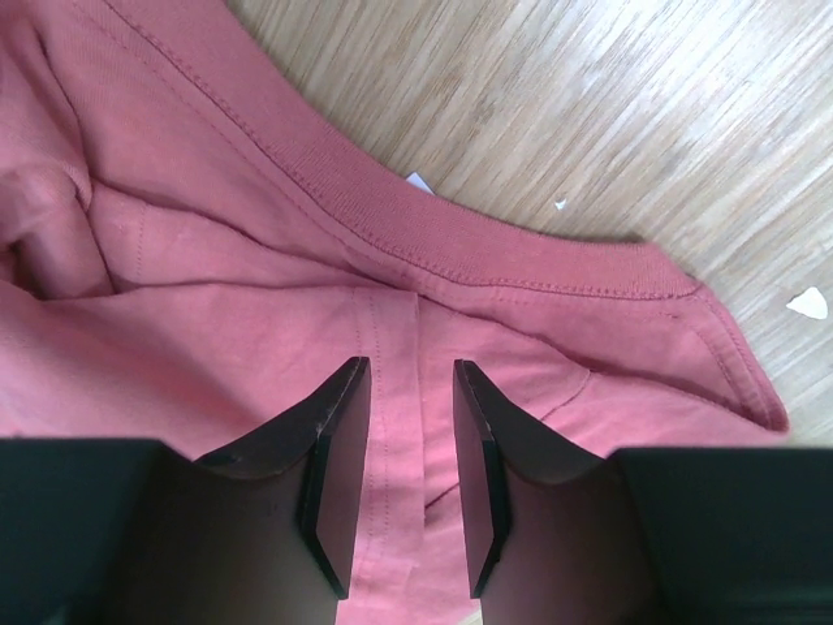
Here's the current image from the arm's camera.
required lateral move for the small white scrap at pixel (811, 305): right
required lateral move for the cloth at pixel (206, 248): left
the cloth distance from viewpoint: 16.1 centimetres
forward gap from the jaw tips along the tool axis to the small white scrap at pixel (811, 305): 2.5 centimetres
